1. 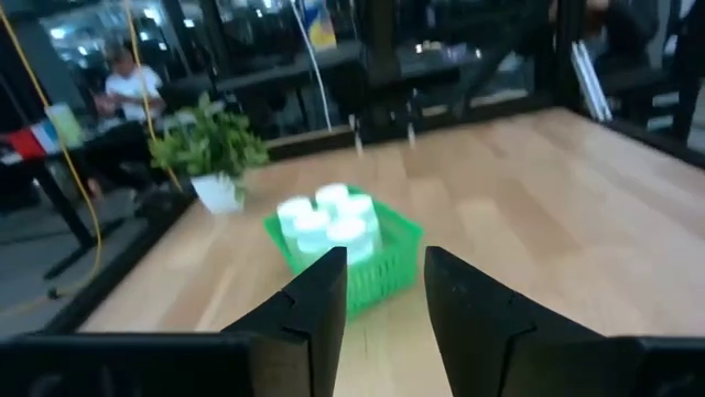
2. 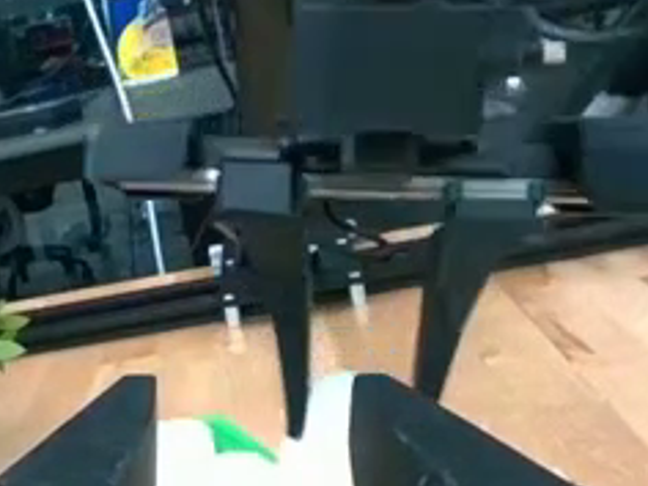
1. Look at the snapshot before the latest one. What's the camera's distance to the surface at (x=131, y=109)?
~2.54 m
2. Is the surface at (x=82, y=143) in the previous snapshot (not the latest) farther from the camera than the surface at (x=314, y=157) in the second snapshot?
yes
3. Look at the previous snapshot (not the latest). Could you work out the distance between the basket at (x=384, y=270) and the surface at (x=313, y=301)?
~0.24 m
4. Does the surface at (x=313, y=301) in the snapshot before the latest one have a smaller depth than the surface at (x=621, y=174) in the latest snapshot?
yes
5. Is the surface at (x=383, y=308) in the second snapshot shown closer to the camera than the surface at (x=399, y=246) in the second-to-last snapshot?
no
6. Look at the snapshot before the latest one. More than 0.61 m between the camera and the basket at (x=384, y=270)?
no
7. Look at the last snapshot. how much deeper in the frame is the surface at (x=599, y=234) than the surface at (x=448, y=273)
~0.52 m
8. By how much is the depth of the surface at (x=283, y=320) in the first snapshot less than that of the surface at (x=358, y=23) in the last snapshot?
0.17 m
